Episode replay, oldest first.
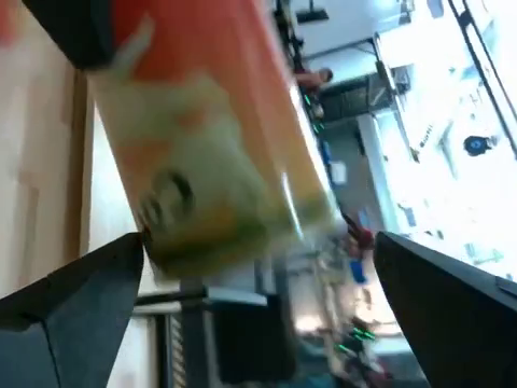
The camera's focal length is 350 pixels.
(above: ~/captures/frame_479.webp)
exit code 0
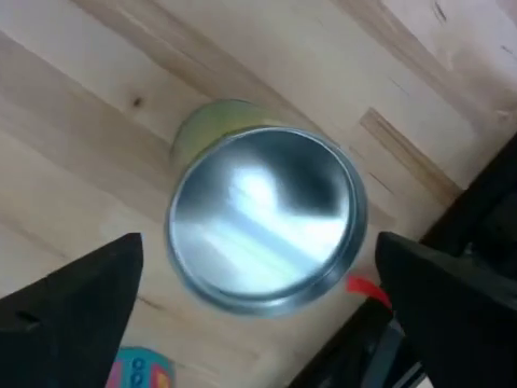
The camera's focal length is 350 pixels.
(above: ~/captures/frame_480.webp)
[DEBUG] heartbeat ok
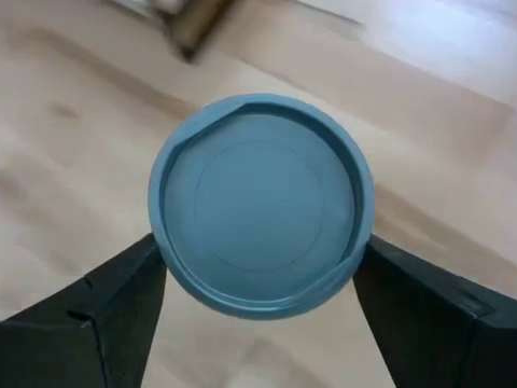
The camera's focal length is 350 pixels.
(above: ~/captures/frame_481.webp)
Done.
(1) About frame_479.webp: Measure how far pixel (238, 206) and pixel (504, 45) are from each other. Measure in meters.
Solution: ~3.42 m
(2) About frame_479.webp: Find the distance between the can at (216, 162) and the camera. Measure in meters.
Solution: ~0.10 m
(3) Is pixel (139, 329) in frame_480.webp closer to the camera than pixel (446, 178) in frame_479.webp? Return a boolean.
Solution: true
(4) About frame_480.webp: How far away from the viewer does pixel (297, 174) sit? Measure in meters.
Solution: ~0.12 m
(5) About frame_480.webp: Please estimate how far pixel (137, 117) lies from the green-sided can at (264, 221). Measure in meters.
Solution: ~0.11 m
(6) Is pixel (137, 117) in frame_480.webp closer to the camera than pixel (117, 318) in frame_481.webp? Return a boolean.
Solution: false
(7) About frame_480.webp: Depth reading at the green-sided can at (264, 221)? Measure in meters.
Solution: ~0.12 m
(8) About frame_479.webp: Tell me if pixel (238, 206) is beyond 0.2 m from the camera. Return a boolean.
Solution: false
